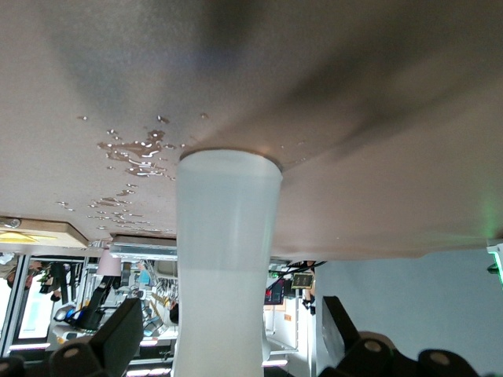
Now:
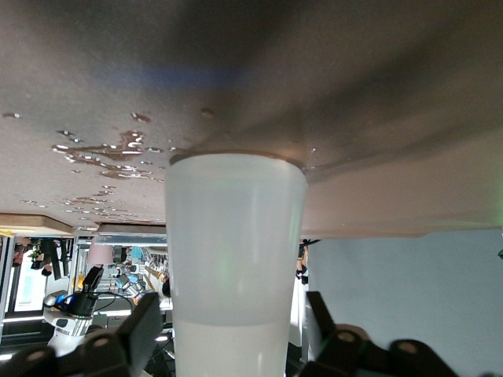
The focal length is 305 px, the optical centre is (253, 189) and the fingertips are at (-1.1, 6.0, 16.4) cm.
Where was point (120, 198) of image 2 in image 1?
[138, 199]
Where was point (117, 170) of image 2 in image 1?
[140, 167]
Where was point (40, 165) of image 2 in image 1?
[85, 161]
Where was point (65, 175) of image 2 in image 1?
[100, 172]
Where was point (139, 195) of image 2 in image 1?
[154, 196]
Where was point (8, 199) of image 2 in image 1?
[47, 199]
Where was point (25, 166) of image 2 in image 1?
[73, 163]
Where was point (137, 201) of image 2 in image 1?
[152, 203]
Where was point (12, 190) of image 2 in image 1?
[54, 188]
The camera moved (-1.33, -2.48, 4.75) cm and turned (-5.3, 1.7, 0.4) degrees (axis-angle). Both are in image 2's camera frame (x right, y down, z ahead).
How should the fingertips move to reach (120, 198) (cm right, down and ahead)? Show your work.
Same point in image 1: (138, 199)
Lens distortion: small
With the camera's turn undone = (138, 199) rotated by (5.3, -1.7, -0.4) degrees = (127, 172)
Shift in y = 172 - 198 = -26 px
Pixels from centre = 172 - 189 = -17 px
Depth = (focal length * move down - pixels from centre * move ahead) / shift = (305 * (-2.48) - (-17) * 4.75) / (-26) = (-756.4 - (-80.75)) / (-26) = -675.65 / (-26) = 26.0 cm
Right of the camera = (x - centre x) * depth / focal length = (120 - 253) * 26.0 / 305 = -11.3 cm
Down from the camera = (y - centre y) * depth / focal length = (198 - 189) * 26.0 / 305 = 0.8 cm
From the fingertips = (right, down, depth) - fingertips = (-11.3, 0.8, 26.0) - (-1.1, 6.0, 16.4) = (-10.2, -5.2, 9.6) cm
If I closed now, would that point be between the fingertips? no
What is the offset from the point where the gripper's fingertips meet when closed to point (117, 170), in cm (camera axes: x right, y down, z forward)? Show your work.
Same point in image 1: (140, 167)
Lens distortion: small
With the camera's turn undone = (140, 167) rotated by (5.3, -1.7, -0.4) degrees = (128, 139)
Shift in y = 139 - 170 = -31 px
Pixels from centre = 139 - 189 = -50 px
Depth = (focal length * move down - pixels from centre * move ahead) / shift = (305 * (-2.48) - (-50) * 4.75) / (-31) = (-756.4 - (-237.5)) / (-31) = -518.9 / (-31) = 16.7 cm
Right of the camera = (x - centre x) * depth / focal length = (117 - 253) * 16.7 / 305 = -7.4 cm
Down from the camera = (y - centre y) * depth / focal length = (170 - 189) * 16.7 / 305 = -1.0 cm
From the fingertips = (right, down, depth) - fingertips = (-7.4, -1.0, 16.7) - (-1.1, 6.0, 16.4) = (-6.3, -7.0, 0.3) cm
If I closed now, would that point be between the fingertips? no
